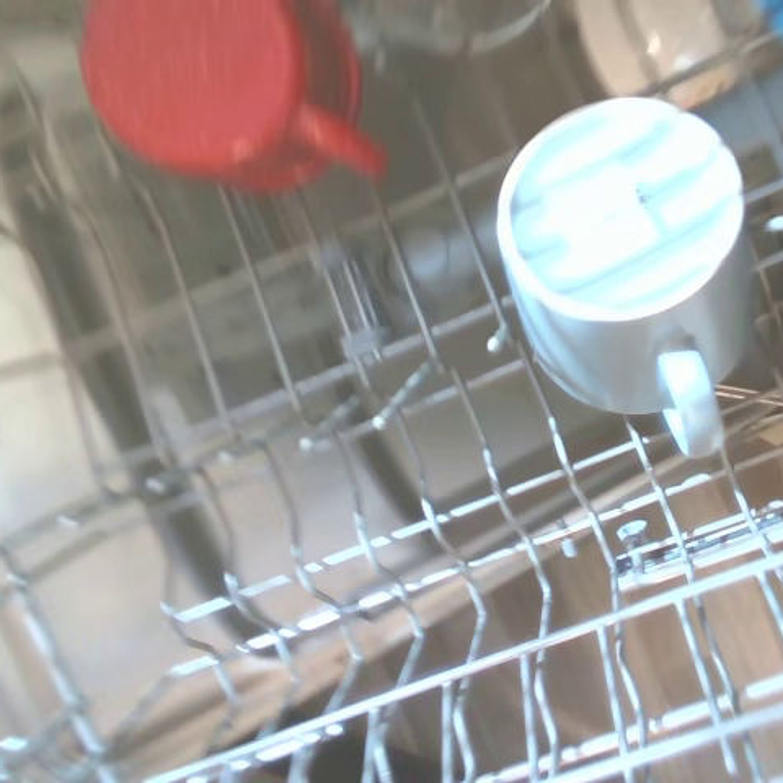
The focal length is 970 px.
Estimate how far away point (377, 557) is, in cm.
62.4
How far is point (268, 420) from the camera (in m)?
0.462
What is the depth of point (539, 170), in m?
0.317
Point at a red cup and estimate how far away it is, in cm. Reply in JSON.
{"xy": [229, 90], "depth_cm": 34.4}
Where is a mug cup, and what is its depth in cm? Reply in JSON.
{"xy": [627, 252], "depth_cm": 30.5}
